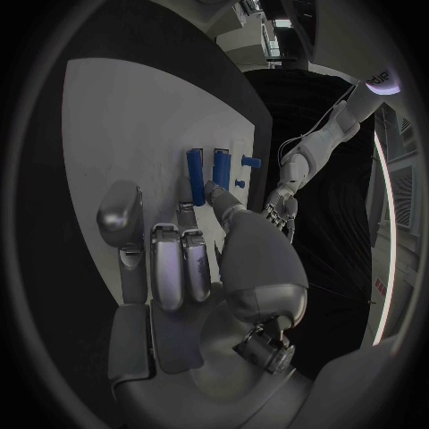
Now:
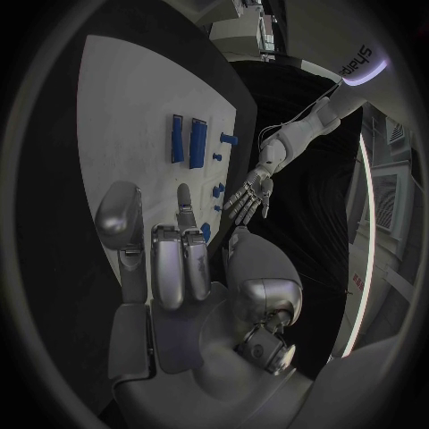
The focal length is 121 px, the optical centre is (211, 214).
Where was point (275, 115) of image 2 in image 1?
[289, 123]
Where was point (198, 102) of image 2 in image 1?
[217, 125]
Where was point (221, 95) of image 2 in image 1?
[239, 113]
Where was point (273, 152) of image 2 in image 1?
[296, 169]
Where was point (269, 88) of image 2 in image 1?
[280, 95]
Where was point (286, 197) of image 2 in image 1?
[306, 208]
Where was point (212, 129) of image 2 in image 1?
[233, 153]
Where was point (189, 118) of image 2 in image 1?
[210, 149]
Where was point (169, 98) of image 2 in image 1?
[183, 127]
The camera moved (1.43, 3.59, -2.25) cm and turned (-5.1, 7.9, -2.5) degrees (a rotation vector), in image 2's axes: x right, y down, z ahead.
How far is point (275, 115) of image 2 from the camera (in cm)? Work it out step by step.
In image 1: (289, 123)
Lens distortion: too large to triangulate
Depth ≈ 95.2 cm
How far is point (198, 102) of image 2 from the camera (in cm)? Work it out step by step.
In image 1: (217, 125)
Lens distortion: too large to triangulate
Depth ≈ 17.8 cm
